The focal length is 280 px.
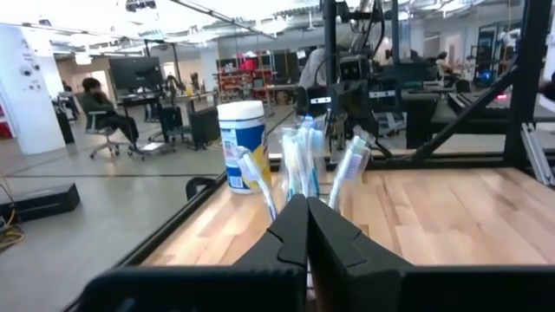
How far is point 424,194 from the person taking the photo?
65.3 centimetres

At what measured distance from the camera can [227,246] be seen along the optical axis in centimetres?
52.7

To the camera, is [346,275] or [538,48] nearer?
[346,275]

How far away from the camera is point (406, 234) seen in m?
0.512

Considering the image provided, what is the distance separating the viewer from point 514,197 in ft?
1.983

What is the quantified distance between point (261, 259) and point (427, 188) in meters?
0.723

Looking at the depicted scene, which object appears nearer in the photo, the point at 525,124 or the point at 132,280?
the point at 132,280

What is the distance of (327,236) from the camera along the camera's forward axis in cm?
7.4

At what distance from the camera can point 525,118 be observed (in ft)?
2.313

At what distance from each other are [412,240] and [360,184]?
0.268 meters

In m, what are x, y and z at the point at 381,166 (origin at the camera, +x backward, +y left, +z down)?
(-0.833, -0.303, 0.022)

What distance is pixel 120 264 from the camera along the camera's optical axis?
0.473m

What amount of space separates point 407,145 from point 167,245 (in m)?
1.002

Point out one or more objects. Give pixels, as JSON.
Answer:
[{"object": "brushes", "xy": [305, 160]}]

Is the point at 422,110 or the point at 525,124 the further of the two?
the point at 422,110

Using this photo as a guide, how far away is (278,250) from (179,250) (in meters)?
0.524

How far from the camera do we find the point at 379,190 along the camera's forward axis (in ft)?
2.305

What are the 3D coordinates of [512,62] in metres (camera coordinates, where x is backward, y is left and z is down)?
(-0.674, -0.563, -0.235)
